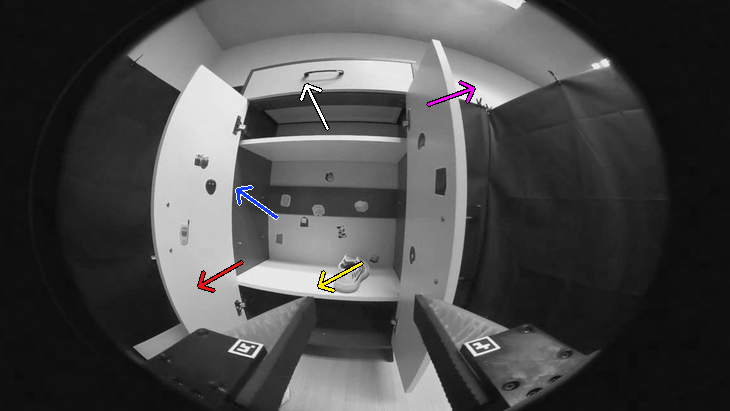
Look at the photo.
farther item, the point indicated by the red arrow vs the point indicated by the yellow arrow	The point indicated by the yellow arrow
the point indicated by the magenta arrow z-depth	111.9cm
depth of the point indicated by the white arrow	46.3cm
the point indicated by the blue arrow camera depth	51.0cm
